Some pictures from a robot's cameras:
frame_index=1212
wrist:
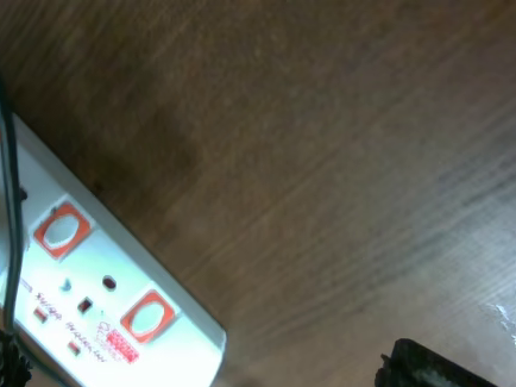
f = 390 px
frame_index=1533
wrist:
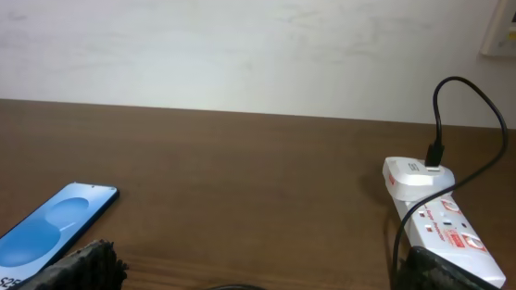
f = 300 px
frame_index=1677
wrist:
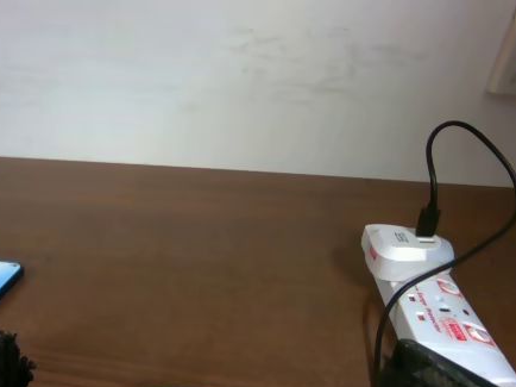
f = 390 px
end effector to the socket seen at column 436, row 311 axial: 18 cm
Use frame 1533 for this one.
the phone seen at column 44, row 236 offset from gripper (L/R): 23 cm left
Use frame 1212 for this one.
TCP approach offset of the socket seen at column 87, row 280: 7 cm
